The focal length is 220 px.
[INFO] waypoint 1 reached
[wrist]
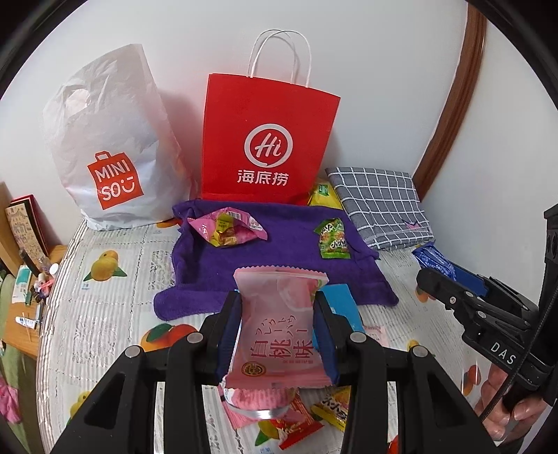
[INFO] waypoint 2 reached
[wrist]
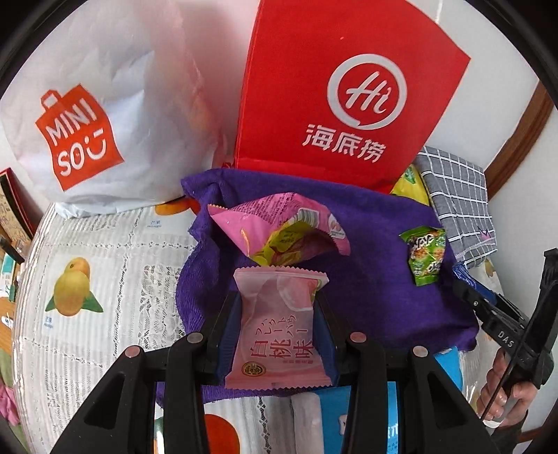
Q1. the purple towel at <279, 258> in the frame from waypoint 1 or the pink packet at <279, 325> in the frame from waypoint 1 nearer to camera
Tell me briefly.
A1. The pink packet is closer.

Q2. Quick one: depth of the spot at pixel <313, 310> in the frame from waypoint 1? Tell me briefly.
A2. About 110 millimeters.

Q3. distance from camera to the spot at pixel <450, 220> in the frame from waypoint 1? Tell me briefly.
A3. Maybe 538 millimeters.

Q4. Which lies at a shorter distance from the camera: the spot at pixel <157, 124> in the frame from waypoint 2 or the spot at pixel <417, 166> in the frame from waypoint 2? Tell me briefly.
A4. The spot at pixel <157, 124> in the frame from waypoint 2 sits closer.

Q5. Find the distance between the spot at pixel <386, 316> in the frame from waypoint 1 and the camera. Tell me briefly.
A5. Roughly 321 millimeters.

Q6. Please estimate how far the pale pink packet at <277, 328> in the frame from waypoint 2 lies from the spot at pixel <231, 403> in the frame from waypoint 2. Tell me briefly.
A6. Approximately 87 millimeters.

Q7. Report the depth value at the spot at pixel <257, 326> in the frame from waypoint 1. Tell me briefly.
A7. Looks like 114 millimeters.

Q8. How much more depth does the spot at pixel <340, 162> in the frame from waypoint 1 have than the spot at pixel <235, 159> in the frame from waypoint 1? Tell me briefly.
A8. I'd say 179 millimeters.

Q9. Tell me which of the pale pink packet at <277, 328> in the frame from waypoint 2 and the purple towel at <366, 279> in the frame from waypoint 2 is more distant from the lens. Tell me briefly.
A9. The purple towel sits farther back.

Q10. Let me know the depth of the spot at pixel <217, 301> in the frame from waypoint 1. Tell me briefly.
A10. About 260 millimeters.

